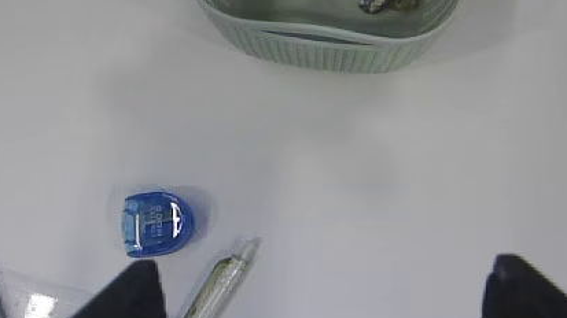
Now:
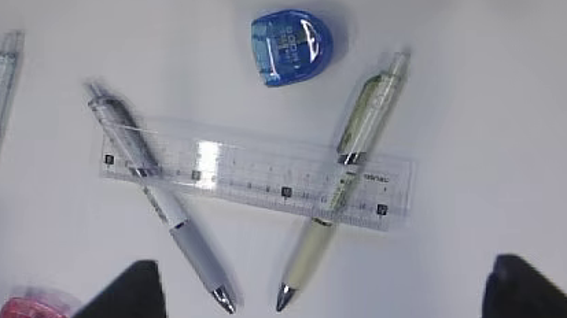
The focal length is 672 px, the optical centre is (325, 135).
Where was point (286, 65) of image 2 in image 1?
[149, 238]
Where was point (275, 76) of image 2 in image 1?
[138, 247]
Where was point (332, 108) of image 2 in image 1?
[184, 283]
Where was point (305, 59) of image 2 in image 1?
[168, 236]
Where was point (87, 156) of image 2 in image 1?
out of view
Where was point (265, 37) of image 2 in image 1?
[135, 213]
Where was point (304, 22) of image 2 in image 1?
[172, 204]
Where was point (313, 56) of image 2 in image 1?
[175, 234]
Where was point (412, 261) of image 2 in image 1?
out of view
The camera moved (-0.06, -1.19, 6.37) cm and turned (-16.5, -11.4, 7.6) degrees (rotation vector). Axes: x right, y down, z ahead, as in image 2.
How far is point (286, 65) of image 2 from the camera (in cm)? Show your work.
In image 1: (149, 238)
Lens distortion: small
With the camera's turn undone = (149, 238) rotated by (16.5, 11.4, -7.6) degrees = (289, 56)
Shift in y = 56 − 65 = -9 px, too small to triangulate
Depth ≈ 33.9 cm
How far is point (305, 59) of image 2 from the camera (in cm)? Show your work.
In image 1: (168, 236)
Lens distortion: small
With the camera's turn undone = (168, 236) rotated by (16.5, 11.4, -7.6) degrees = (307, 52)
Shift in y = 52 − 59 = -7 px, too small to triangulate
Depth ≈ 33.7 cm
